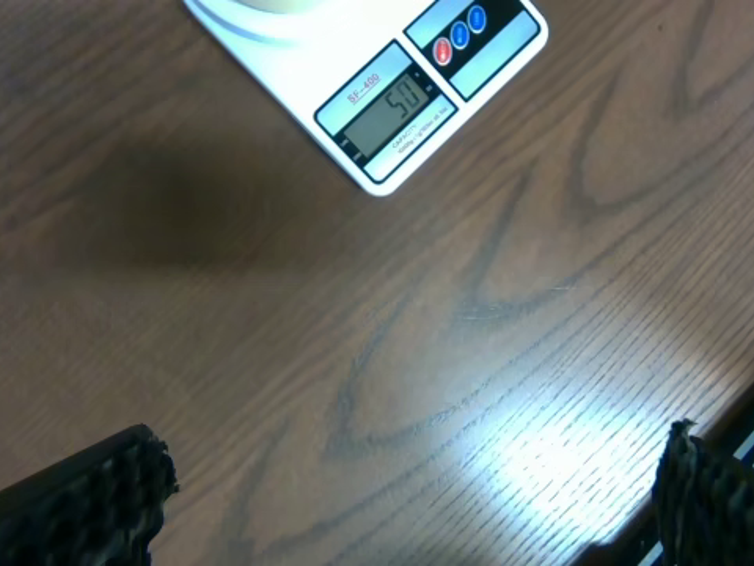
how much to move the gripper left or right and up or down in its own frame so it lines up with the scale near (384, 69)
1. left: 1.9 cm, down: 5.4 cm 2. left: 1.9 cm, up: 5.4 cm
2
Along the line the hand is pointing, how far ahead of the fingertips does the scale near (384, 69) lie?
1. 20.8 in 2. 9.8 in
2
